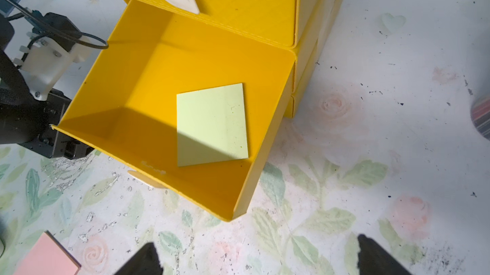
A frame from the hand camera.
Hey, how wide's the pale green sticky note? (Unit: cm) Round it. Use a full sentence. In reality, the pale green sticky note is 8cm wide.
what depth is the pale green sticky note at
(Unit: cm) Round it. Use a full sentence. Relative to the camera, the pale green sticky note sits at a depth of 24cm.
